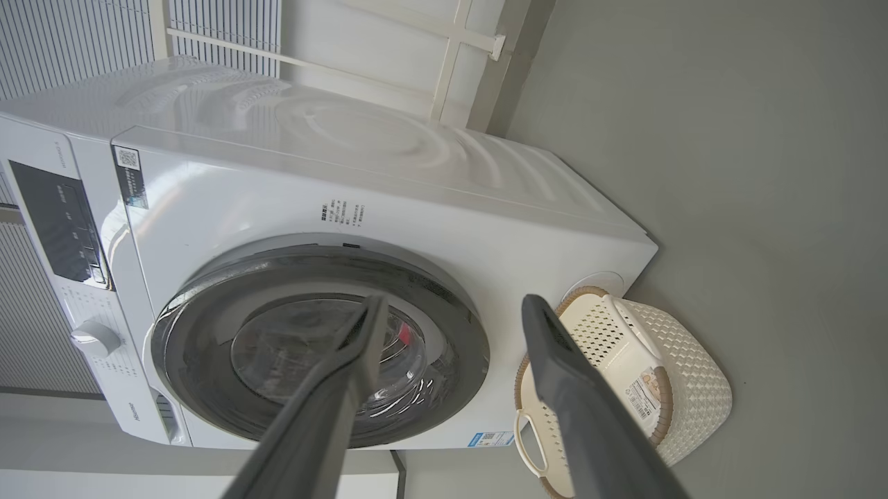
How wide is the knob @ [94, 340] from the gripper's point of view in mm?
57 millimeters
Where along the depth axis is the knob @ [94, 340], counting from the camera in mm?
The knob @ [94, 340] sits about 469 millimeters away.
